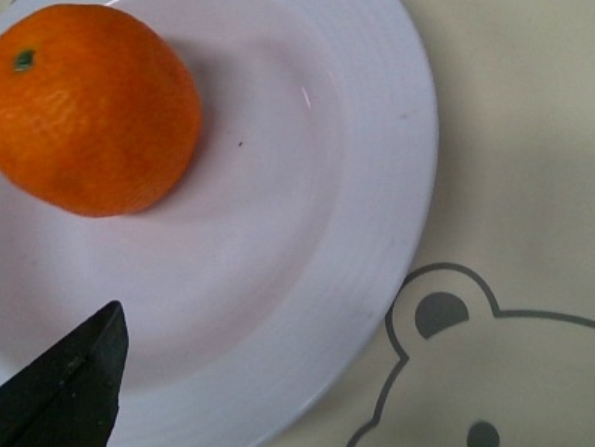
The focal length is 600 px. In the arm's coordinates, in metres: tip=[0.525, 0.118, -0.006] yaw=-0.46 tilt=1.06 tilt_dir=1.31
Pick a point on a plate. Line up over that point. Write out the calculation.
Plate: at (258, 278)
Spot straight below the gripper: (438, 401)
Error right in the image ≈ -0.054 m
Error up in the image ≈ 0.040 m
Image right, in the arm's axes = (cos(yaw), sin(yaw)) = (cos(-0.46), sin(-0.46)) = (0.896, -0.444)
Image up, in the arm's axes = (-sin(yaw), cos(yaw)) = (0.444, 0.896)
Move = error right · image right + error up · image up = -0.054 · (0.896, -0.444) + 0.040 · (0.444, 0.896) = (-0.031, 0.060) m
New position = tip + move = (0.525, 0.118) + (-0.031, 0.060) = (0.494, 0.178) m
Length of the move = √((-0.031)² + 0.060²) = 0.068 m
Lined up before moving (within 0.02 m)? 0.068 ≥ 0.02, so no
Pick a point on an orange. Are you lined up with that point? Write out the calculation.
Orange: at (86, 102)
Spot straight below the gripper: (438, 401)
Error right in the image ≈ -0.089 m
Error up in the image ≈ 0.080 m
Image right, in the arm's axes = (cos(yaw), sin(yaw)) = (cos(-0.46), sin(-0.46)) = (0.896, -0.444)
Image up, in the arm's axes = (-sin(yaw), cos(yaw)) = (0.444, 0.896)
Move = error right · image right + error up · image up = -0.089 · (0.896, -0.444) + 0.080 · (0.444, 0.896) = (-0.044, 0.111) m
New position = tip + move = (0.525, 0.118) + (-0.044, 0.111) = (0.481, 0.229) m
Length of the move = √((-0.044)² + 0.111²) = 0.119 m
Lined up (within 0.02 m)? 0.119 ≥ 0.02, so no
